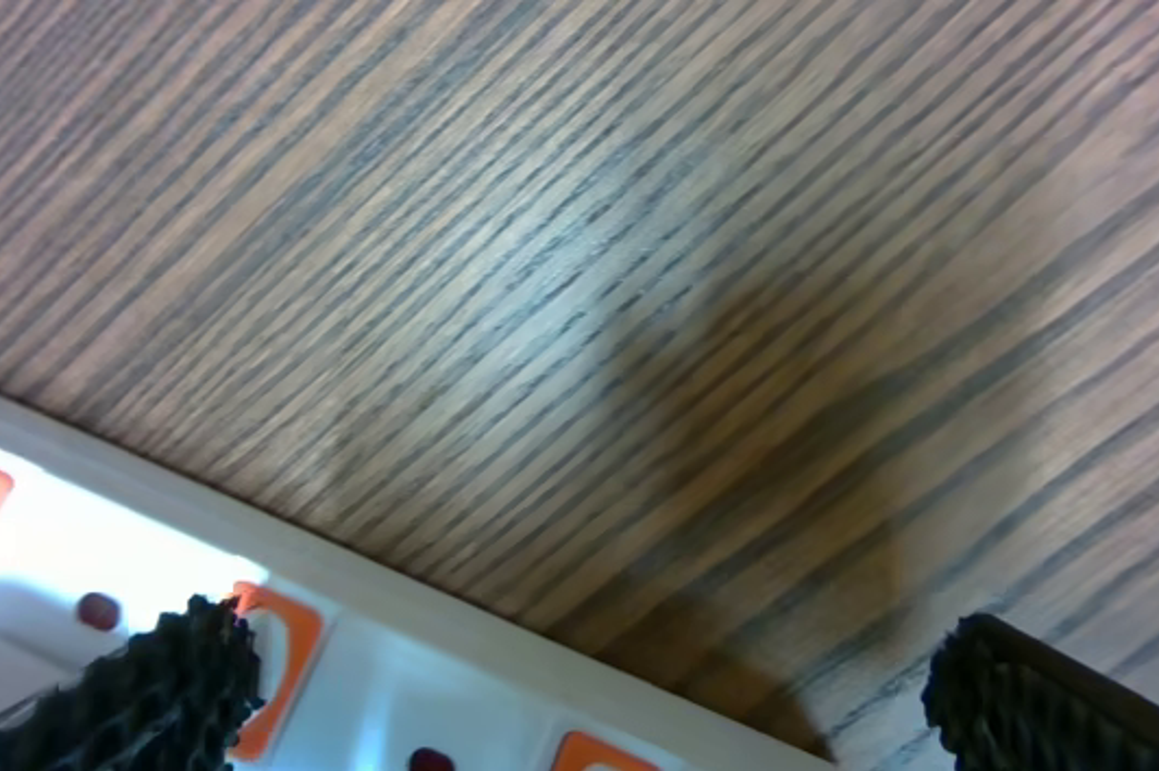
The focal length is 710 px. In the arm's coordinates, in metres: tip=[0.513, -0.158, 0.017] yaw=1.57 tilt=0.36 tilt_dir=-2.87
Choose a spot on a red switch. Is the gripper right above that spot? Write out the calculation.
Red switch: at (277, 632)
Spot straight below the gripper: (624, 586)
Offset right in the picture ≈ -0.049 m
Offset up in the picture ≈ -0.001 m
Picture right, in the arm's axes = (cos(yaw), sin(yaw)) = (cos(1.57), sin(1.57)) = (0.001, 1.000)
Picture up, in the arm's axes = (-sin(yaw), cos(yaw)) = (-1.000, 0.001)
Move = offset right * picture right + offset up * picture up = -0.049 * (0.001, 1.000) + (-0.001) * (-1.000, 0.001) = (0.001, -0.049) m
Goal = tip + move = (0.513, -0.158) + (0.001, -0.049) = (0.514, -0.207) m
Distance to move = sqrt(0.001^2 + (-0.049)^2) = 0.049 m
Lined up (within 0.02 m)? 0.049 >= 0.02, so no
